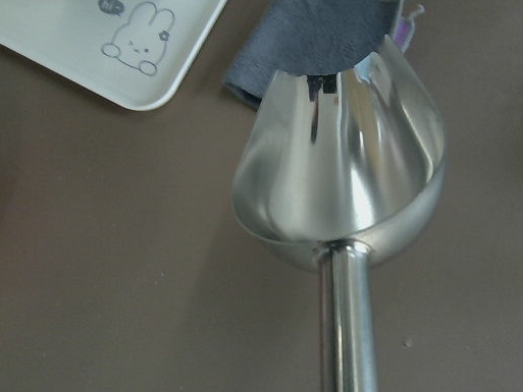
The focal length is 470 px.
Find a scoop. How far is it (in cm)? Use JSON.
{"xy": [338, 181], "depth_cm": 15.1}
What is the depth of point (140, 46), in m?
0.432
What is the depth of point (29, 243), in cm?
42.3
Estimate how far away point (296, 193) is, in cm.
15.3
